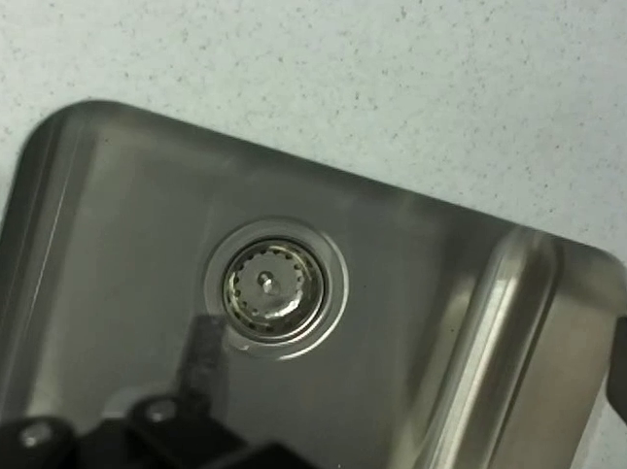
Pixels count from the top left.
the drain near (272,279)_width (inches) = 3.2
